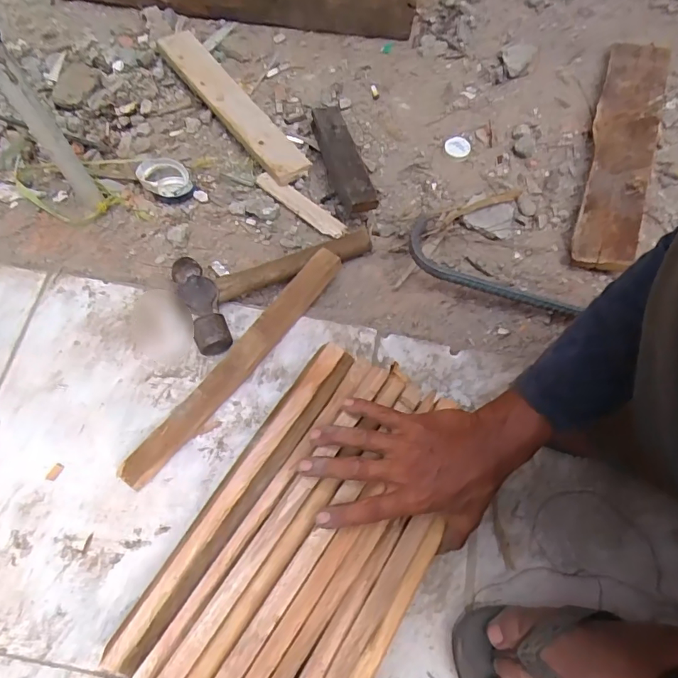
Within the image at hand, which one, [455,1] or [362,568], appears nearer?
[362,568]

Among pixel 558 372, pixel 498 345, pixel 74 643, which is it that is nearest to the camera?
pixel 558 372

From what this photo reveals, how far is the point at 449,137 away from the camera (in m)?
0.74

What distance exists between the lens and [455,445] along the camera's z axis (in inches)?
16.28

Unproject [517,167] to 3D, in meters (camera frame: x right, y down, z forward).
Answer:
(0.268, -0.258, 0.731)

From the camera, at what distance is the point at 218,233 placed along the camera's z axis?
64.5 centimetres

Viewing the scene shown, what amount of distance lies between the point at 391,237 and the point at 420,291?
111mm

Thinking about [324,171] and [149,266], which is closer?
[149,266]

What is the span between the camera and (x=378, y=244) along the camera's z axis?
2.168ft

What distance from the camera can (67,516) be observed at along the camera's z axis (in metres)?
0.47

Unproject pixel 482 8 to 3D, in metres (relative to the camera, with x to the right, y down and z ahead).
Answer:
(0.253, -0.585, 0.859)

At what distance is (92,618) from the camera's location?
0.44 metres

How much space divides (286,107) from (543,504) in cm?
67.3

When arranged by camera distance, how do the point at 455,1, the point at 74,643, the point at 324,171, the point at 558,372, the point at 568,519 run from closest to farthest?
the point at 558,372
the point at 74,643
the point at 568,519
the point at 324,171
the point at 455,1

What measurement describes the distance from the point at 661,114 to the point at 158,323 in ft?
2.66

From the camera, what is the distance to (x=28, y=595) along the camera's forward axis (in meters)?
0.45

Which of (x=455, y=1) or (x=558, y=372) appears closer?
(x=558, y=372)

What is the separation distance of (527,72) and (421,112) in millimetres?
202

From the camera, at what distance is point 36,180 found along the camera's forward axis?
683 millimetres

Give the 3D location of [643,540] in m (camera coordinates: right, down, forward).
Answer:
(0.309, 0.205, 0.492)

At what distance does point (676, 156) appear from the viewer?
2.458ft

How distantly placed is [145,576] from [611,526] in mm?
468

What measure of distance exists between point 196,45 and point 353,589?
814 millimetres
